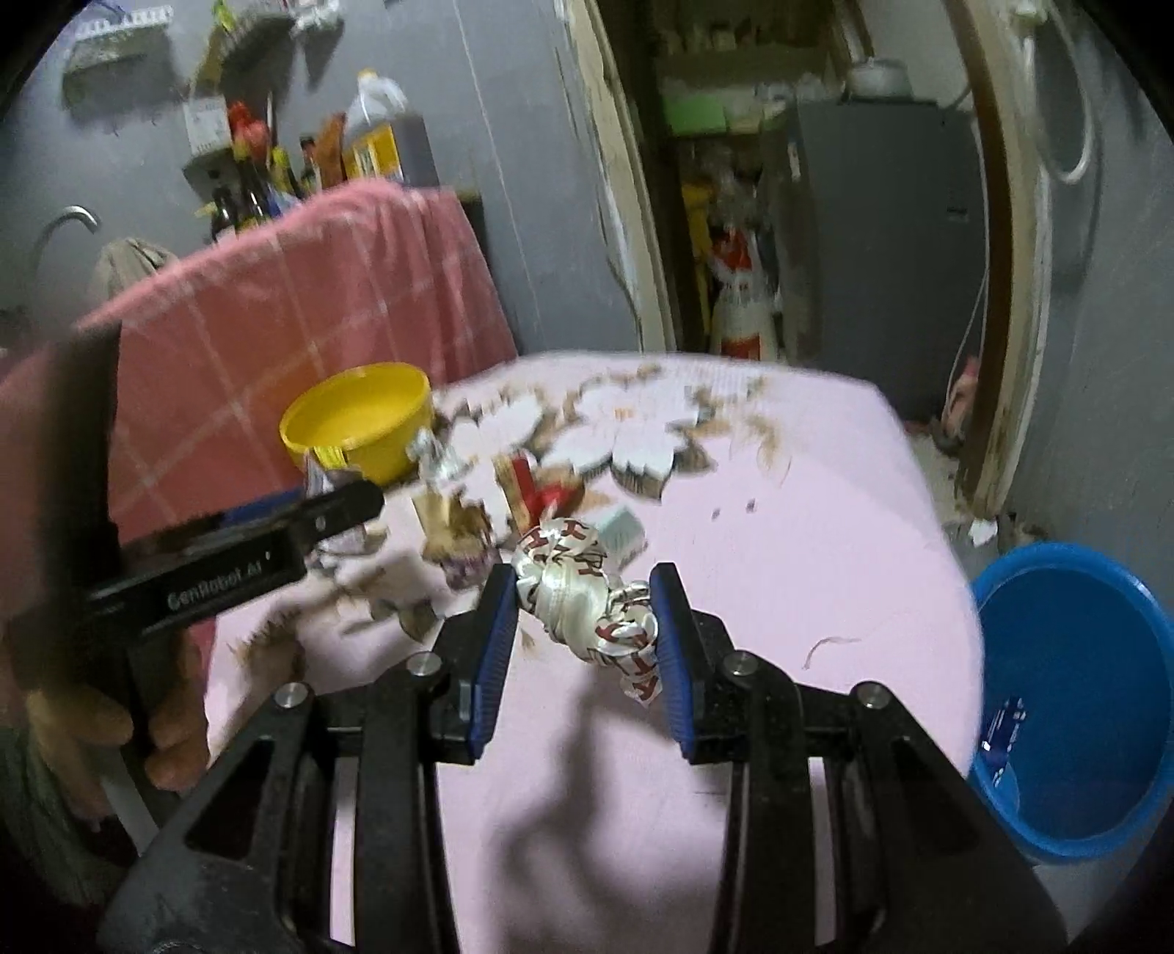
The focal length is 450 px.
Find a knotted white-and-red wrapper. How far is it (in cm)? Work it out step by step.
Position in the image: (588, 610)
Edges: (563, 643), (624, 582)
Apparent size = √((624 - 563)² + (643 - 582)²) = 86 px
Actual size ≈ 2.3 cm
Depth = focal length × actual size / apparent size = 450 × 2.3 / 86 = 12.0 cm
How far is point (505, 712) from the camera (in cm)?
16.4
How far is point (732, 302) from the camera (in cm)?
143.8
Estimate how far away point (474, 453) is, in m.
0.347
